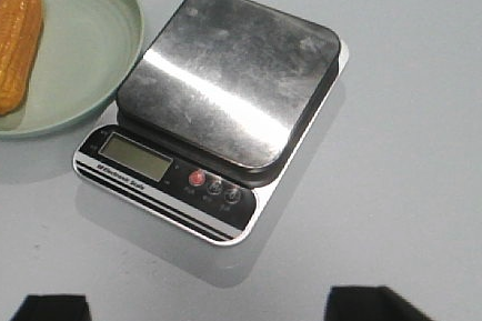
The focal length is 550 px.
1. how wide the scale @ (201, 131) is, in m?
0.140 meters.
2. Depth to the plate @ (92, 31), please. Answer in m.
0.489 meters.
